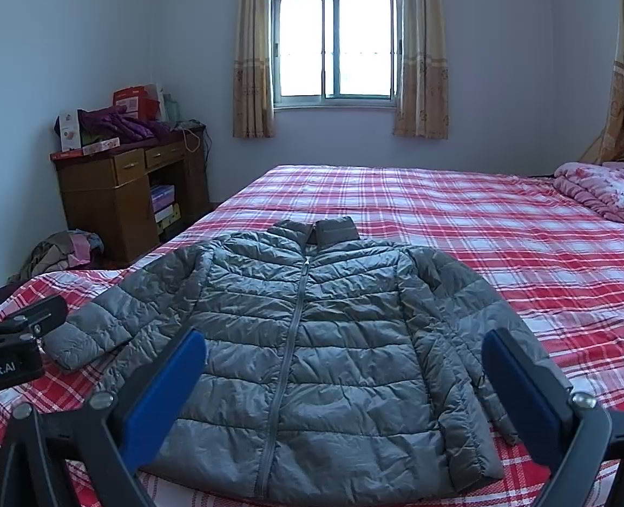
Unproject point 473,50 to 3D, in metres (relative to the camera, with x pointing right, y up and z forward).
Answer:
(1.153, 1.477, 1.869)

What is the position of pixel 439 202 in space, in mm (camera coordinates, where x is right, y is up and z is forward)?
(443, 175, 1088)

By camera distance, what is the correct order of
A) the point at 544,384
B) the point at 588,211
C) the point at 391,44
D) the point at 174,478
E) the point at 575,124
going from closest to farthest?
the point at 544,384 → the point at 174,478 → the point at 588,211 → the point at 575,124 → the point at 391,44

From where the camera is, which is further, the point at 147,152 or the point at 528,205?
the point at 147,152

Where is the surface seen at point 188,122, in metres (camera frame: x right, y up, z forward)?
(-0.983, 1.003, 2.318)

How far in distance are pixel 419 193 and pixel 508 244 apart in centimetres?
49.7

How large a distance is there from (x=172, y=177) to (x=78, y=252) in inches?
39.27

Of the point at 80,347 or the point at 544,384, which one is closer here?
the point at 544,384

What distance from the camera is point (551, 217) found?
913 mm

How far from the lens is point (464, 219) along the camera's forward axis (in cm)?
91.3

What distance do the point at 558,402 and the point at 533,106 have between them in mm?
2702

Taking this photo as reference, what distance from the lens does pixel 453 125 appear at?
2.15 metres

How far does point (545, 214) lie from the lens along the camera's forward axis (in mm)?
939

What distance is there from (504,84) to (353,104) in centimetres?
117.5

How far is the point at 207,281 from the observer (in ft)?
1.85

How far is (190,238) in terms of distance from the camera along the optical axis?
86.8 cm

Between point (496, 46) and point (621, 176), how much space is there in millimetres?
1507

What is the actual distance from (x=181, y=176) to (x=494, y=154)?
7.784 feet

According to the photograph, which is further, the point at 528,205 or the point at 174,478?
the point at 528,205

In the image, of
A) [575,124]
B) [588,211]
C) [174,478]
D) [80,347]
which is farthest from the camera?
[575,124]

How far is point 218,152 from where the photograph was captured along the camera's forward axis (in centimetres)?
258.2

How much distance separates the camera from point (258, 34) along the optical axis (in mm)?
2060

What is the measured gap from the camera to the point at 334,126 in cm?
235.4
